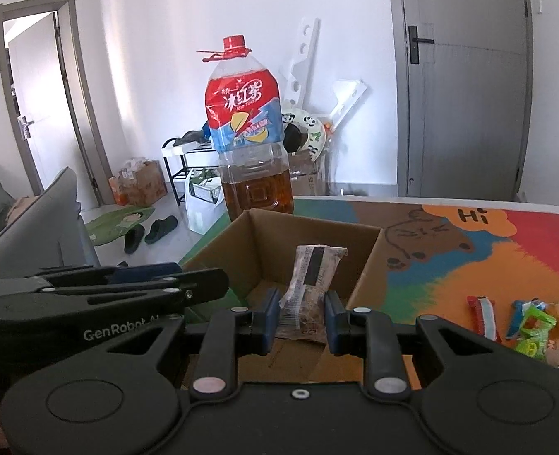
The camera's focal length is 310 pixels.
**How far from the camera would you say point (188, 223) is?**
about 6.5 feet

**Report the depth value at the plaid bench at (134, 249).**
The camera can't see the plaid bench from here.

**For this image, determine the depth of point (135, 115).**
about 7.5 feet

